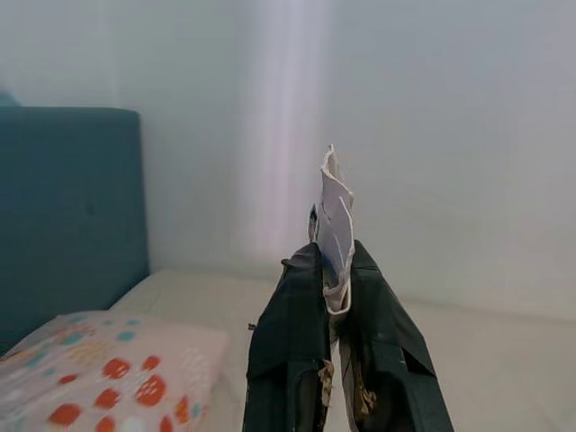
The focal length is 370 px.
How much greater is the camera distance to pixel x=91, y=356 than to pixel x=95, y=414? ~8.2 cm.
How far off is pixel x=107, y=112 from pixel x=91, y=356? ~55.5 cm.
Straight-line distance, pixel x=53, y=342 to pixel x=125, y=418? ~18.9 cm.
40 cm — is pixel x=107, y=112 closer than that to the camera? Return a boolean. False
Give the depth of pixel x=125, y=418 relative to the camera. ~43.6 cm.
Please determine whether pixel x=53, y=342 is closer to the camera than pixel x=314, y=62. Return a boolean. True
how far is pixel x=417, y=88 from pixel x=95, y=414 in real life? ~84.9 cm.
